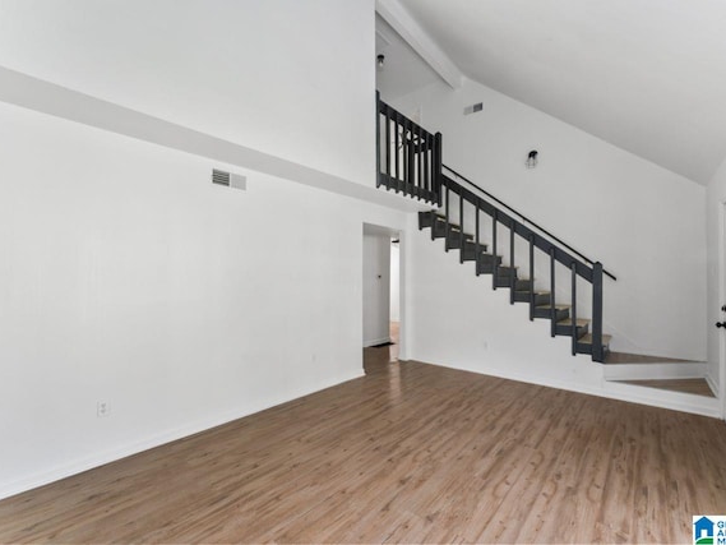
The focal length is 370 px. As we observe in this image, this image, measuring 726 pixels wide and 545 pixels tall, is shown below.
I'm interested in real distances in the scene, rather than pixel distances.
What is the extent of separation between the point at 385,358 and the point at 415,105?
5.17 meters

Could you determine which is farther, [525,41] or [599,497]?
[525,41]

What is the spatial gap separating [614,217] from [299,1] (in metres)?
5.02

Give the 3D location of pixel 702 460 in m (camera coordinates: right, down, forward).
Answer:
(2.68, 1.48, 2.98)

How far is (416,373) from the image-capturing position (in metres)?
5.53

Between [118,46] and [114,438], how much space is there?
114 inches

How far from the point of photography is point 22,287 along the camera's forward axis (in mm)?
2571

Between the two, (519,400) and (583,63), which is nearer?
(583,63)

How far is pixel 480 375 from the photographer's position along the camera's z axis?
5.45 metres

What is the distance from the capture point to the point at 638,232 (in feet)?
17.4

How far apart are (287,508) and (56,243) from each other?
97.2 inches

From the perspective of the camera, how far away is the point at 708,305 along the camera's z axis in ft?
15.1

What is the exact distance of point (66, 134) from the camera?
9.02 feet

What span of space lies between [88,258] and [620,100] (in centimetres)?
496

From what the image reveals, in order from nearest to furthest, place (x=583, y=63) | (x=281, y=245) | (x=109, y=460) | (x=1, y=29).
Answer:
(x=1, y=29) < (x=109, y=460) < (x=583, y=63) < (x=281, y=245)

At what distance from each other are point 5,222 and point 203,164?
5.09 ft

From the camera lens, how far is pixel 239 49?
330 cm

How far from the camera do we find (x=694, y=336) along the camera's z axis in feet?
16.2

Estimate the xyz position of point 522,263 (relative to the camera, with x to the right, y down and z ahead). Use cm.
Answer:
(262, -15, 616)

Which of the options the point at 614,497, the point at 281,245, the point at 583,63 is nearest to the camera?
the point at 614,497

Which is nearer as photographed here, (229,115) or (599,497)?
(599,497)

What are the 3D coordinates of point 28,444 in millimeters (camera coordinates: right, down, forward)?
(-2299, 1185, 2564)

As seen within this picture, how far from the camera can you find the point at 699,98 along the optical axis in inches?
109
